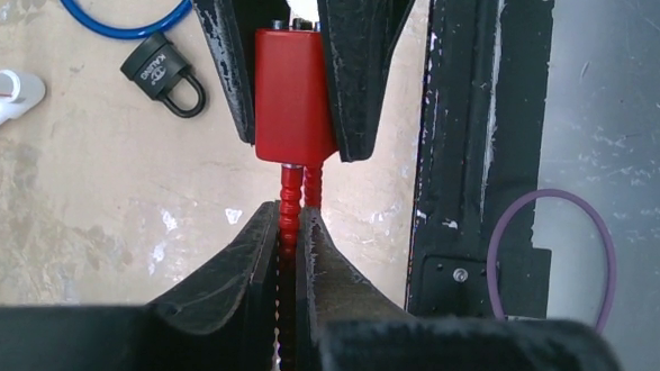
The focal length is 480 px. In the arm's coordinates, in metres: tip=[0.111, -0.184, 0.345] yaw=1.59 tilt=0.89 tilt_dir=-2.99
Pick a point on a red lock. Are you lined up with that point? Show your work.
Red lock: at (294, 119)
Going straight down, the gripper lands at: (358, 171)
Error right in the image ≈ 0.009 m (as if seen from straight overhead; perspective puts the point's pixel left of the landing spot)
Error up in the image ≈ 0.026 m
Image right, in the arm's axes = (cos(yaw), sin(yaw)) = (cos(1.59), sin(1.59)) = (-0.019, 1.000)
Image up, in the arm's axes = (-sin(yaw), cos(yaw)) = (-1.000, -0.019)
Move = error right * image right + error up * image up = 0.009 * (-0.019, 1.000) + 0.026 * (-1.000, -0.019) = (-0.026, 0.009) m
Goal = tip + move = (0.111, -0.184) + (-0.026, 0.009) = (0.085, -0.175) m
Length of the move = sqrt((-0.026)^2 + 0.009^2) = 0.028 m
Lined up (within 0.02 m)? 0.028 >= 0.02, so no
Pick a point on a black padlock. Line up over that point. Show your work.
Black padlock: at (155, 68)
Going straight down, the gripper lands at: (358, 171)
Error right in the image ≈ -0.199 m
Error up in the image ≈ 0.102 m
Image right, in the arm's axes = (cos(yaw), sin(yaw)) = (cos(1.59), sin(1.59)) = (-0.019, 1.000)
Image up, in the arm's axes = (-sin(yaw), cos(yaw)) = (-1.000, -0.019)
Move = error right * image right + error up * image up = -0.199 * (-0.019, 1.000) + 0.102 * (-1.000, -0.019) = (-0.098, -0.201) m
Goal = tip + move = (0.111, -0.184) + (-0.098, -0.201) = (0.013, -0.385) m
Length of the move = sqrt((-0.098)^2 + (-0.201)^2) = 0.224 m
Lined up before the move (within 0.02 m)? 0.224 >= 0.02, so no
